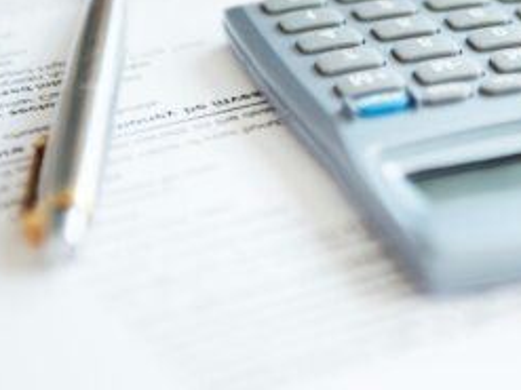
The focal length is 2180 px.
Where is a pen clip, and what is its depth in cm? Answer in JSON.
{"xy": [34, 197], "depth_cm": 41.4}
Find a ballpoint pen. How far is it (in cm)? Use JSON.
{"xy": [79, 129], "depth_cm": 42.4}
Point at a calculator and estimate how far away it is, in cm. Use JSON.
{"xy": [509, 129], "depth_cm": 42.3}
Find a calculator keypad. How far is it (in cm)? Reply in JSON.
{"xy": [450, 43], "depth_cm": 45.6}
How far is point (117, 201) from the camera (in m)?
0.417
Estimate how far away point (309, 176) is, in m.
0.425
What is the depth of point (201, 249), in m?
0.401
